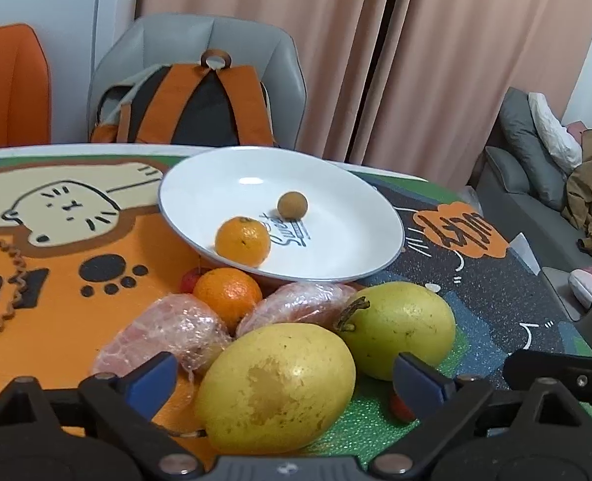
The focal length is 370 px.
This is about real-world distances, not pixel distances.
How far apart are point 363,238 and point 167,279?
0.170 meters

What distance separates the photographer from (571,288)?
2.986ft

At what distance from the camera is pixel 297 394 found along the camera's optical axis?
0.462 feet

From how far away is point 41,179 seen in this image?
12.71 inches

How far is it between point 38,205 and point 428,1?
1.615 m

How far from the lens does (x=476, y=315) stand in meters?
0.296

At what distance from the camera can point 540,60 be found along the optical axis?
1.599 m

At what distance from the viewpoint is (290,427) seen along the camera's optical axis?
139 mm

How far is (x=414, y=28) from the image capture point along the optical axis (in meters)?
1.333

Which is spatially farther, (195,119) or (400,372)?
(195,119)

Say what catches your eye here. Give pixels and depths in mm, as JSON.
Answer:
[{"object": "small brown fruit", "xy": [292, 204], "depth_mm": 328}, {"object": "white plate", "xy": [383, 235], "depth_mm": 307}, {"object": "backpack", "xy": [201, 102], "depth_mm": 646}]

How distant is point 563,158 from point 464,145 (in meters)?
0.581

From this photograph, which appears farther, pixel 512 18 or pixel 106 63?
pixel 512 18

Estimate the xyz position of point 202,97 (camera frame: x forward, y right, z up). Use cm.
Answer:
(65.1, -17.6, 27.7)

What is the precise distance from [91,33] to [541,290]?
109.9 centimetres

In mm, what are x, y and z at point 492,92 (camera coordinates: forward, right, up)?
(1652, 1047, 810)

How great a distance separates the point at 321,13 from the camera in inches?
49.86

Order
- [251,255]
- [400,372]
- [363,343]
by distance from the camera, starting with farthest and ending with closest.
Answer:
[251,255] > [363,343] > [400,372]
